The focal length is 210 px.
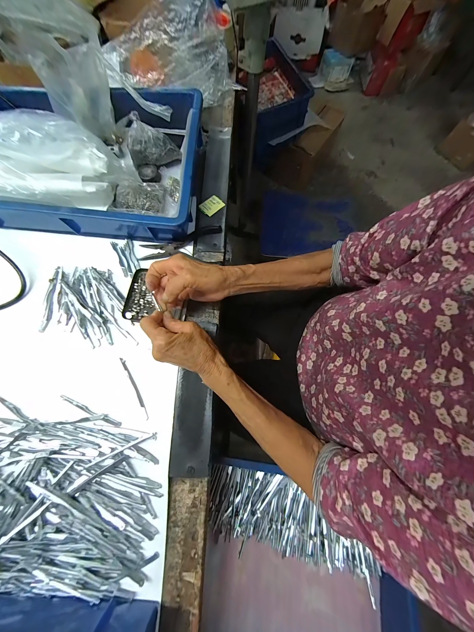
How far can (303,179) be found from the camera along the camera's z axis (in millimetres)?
1427

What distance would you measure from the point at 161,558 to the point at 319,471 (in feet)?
0.749

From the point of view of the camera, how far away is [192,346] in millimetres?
259

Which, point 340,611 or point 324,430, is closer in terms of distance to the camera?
point 324,430

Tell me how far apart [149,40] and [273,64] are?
108.8 cm

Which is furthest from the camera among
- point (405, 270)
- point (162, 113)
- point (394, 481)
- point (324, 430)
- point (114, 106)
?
point (114, 106)

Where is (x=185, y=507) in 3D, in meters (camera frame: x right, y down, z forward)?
(-0.069, 0.257, 0.280)

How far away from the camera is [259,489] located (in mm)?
396

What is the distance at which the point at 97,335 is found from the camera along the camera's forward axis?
0.346m

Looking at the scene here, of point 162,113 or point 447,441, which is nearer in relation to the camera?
point 447,441

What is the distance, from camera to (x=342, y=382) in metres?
0.261

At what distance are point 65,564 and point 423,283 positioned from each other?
1.694 feet

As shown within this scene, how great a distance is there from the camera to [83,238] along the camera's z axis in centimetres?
41.2

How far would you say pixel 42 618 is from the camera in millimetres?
238

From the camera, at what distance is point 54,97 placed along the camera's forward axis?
0.362 meters

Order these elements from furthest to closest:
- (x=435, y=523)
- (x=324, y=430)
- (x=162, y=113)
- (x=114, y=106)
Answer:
(x=114, y=106) → (x=162, y=113) → (x=324, y=430) → (x=435, y=523)

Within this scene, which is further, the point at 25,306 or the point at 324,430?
the point at 25,306

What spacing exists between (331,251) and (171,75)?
1.798 ft

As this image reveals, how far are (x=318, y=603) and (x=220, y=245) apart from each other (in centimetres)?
69.2

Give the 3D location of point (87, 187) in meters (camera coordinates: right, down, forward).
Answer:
(-0.249, -0.214, 0.349)

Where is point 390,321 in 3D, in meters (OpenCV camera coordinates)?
(0.156, 0.006, 0.213)

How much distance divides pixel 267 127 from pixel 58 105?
965 mm

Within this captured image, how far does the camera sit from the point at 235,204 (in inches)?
53.85
